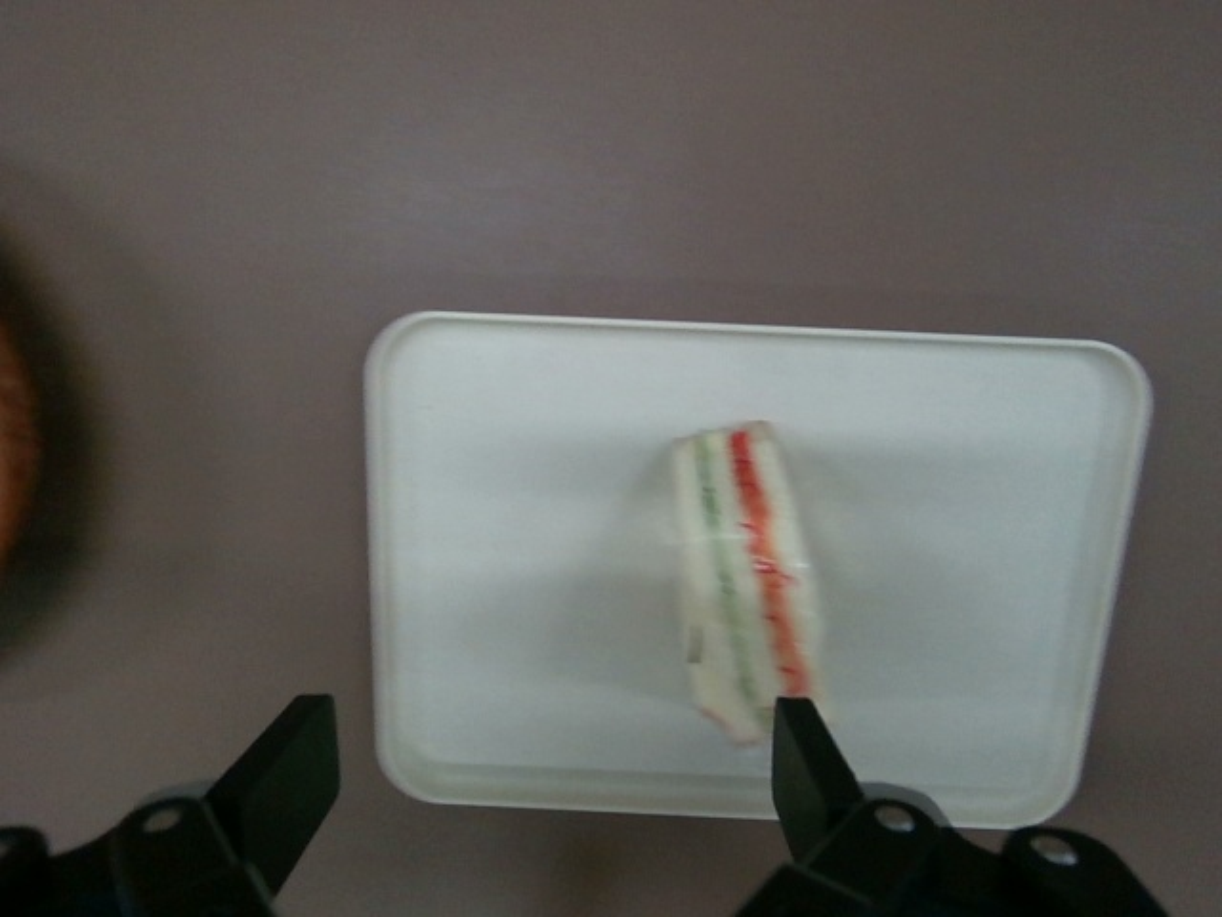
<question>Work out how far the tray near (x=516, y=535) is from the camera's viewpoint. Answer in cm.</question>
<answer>38.5 cm</answer>
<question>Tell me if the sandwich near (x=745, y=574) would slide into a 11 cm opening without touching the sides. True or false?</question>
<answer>True</answer>
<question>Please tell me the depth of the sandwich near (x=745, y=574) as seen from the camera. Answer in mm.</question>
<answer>327 mm</answer>
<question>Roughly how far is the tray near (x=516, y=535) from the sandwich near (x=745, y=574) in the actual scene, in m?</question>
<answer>0.124 m</answer>
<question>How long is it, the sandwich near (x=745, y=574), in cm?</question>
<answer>14.4 cm</answer>
